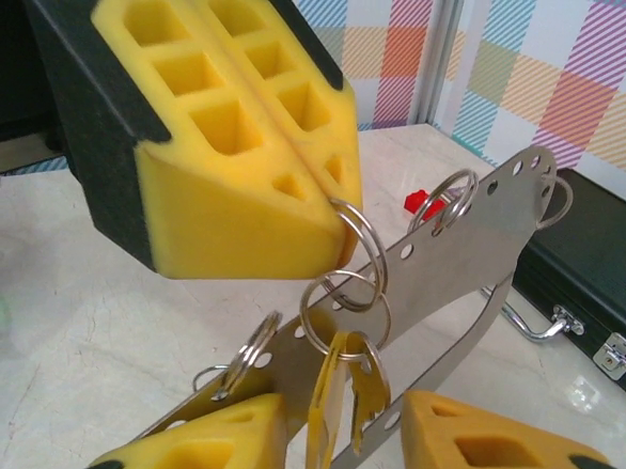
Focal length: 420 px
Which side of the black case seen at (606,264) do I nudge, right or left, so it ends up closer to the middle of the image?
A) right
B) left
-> A) right
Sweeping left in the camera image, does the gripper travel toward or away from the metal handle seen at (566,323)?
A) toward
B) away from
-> B) away from
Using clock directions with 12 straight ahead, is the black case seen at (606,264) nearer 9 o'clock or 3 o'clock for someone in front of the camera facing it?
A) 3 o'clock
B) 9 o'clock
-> B) 9 o'clock
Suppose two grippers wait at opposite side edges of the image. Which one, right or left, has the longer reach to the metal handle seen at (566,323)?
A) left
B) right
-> A) left
